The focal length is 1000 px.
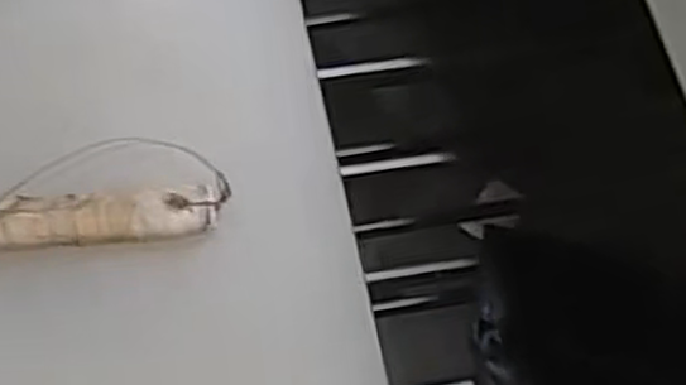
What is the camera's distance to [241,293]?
48.1cm

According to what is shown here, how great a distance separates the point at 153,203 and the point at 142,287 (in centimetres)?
4.2

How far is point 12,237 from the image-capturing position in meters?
0.449

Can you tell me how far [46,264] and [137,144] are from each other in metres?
0.072

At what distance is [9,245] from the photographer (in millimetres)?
449

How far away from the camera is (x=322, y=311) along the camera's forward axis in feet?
1.584

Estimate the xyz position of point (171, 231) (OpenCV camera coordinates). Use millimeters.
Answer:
(-80, 18, 462)

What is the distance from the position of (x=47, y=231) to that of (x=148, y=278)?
5.4 centimetres

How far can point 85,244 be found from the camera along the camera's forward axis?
45.6 cm

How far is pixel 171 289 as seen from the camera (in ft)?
1.559

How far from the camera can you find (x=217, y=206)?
1.551 feet

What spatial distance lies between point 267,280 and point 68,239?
0.097 metres

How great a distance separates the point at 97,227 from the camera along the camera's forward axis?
455 mm

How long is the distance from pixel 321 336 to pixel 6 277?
0.152m

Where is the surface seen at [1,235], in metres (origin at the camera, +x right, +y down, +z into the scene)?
(-0.157, 0.020, 0.448)

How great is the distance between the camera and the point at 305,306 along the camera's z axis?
482 mm

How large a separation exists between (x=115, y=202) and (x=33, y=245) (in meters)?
0.043

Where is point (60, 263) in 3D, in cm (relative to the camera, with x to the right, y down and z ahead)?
(-13.3, 3.3, 46.2)
